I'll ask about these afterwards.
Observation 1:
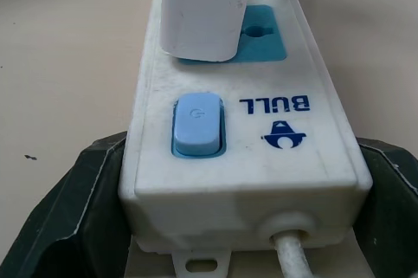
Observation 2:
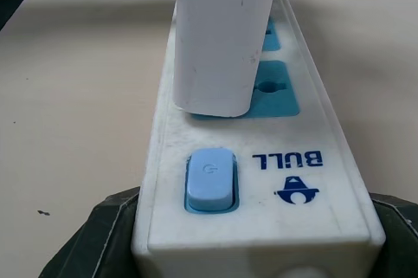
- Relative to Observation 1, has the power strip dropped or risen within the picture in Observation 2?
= dropped
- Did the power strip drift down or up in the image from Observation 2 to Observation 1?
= up
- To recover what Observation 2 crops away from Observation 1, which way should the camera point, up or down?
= down
